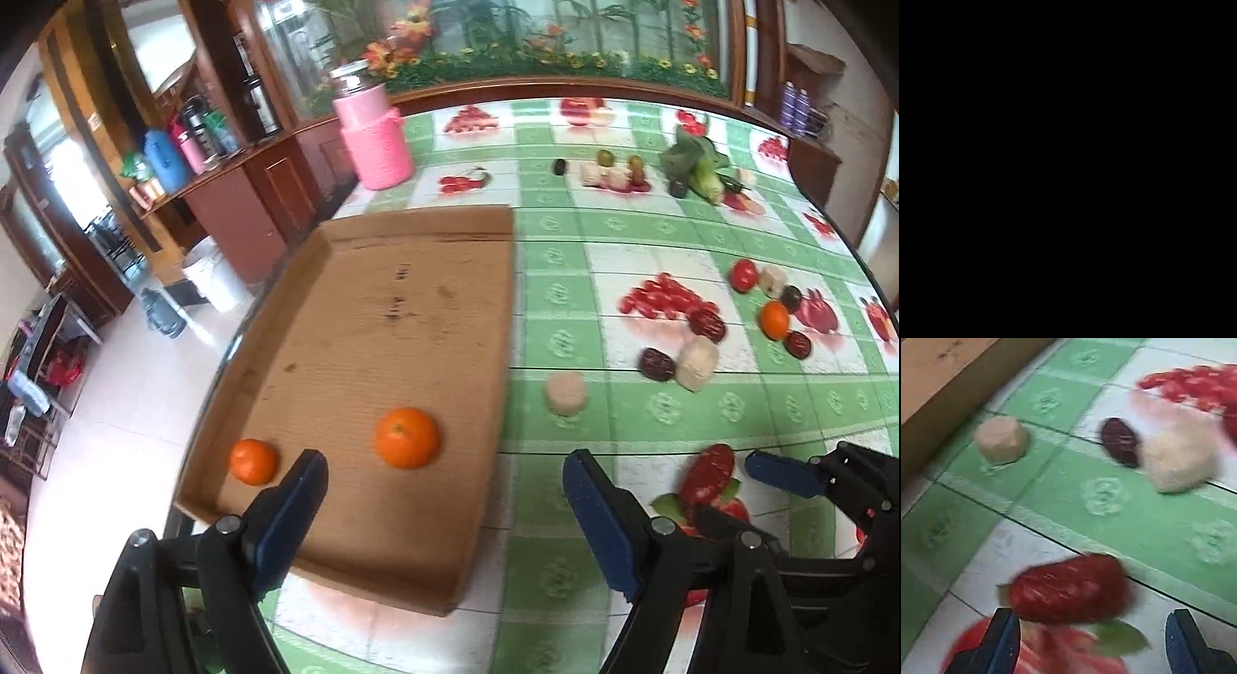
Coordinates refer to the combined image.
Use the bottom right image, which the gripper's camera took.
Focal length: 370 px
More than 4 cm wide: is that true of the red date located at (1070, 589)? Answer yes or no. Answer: no
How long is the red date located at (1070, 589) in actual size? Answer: 4.6 cm
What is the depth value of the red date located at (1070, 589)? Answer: 12.8 cm
